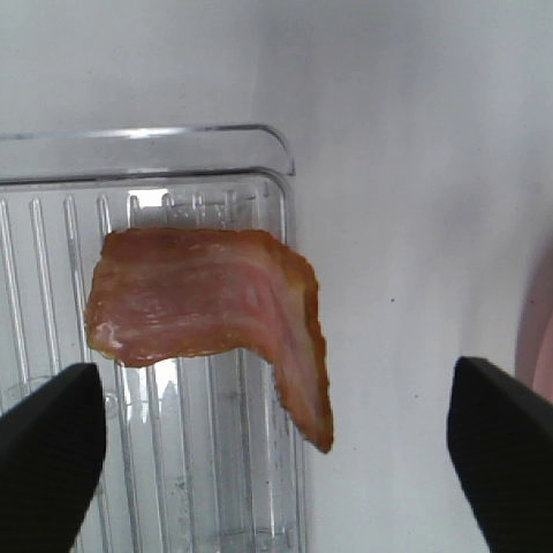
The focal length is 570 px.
Nudging the bacon strip at (176, 293) so it sits further from the image's vertical centre line means moving it which way, right or left?

left

Would tapping the tray at (13, 212) from the right move it closer to the middle of the image?

no

Which side edge, right or left, could the tray at (13, 212) reach only after the longer sideways trip?

right

For someone being photographed and looking back at this camera, is the bacon strip at (176, 293) on their left or right?

right

